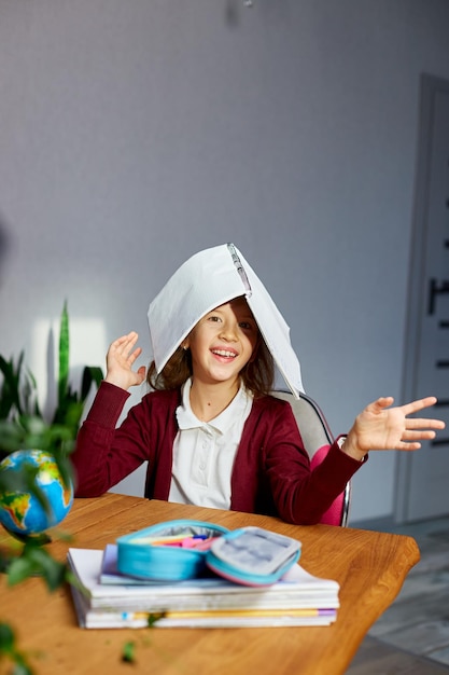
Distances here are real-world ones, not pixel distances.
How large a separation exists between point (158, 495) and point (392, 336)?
9.18 ft

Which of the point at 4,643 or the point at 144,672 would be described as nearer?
the point at 4,643

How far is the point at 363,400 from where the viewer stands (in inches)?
171

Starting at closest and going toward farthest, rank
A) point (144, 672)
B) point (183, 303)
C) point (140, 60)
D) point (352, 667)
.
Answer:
point (144, 672) → point (183, 303) → point (352, 667) → point (140, 60)

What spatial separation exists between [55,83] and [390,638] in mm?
2309

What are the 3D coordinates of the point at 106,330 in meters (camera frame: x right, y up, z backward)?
(-0.46, 0.03, -3.39)

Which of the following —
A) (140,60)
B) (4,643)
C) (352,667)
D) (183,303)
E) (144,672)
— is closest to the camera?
(4,643)

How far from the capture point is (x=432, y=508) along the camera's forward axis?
475cm

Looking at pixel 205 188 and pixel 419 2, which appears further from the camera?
pixel 419 2

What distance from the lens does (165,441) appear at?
1.93 metres

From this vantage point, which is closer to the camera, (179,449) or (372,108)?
(179,449)

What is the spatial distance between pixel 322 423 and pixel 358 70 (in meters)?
2.72

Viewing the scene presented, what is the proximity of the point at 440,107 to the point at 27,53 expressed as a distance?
7.72 feet

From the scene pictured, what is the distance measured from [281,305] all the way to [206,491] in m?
2.14

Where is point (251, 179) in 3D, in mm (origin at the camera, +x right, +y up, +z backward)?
(117, 686, -3779)

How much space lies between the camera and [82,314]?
3311 millimetres

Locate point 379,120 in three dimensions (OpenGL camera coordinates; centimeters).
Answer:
(77, 107, -430)

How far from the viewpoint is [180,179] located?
353cm

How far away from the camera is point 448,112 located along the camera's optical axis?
458 centimetres

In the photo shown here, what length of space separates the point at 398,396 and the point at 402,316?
1.36 feet

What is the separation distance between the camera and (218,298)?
5.54ft

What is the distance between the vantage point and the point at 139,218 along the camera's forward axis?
343cm

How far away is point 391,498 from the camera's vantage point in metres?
4.59
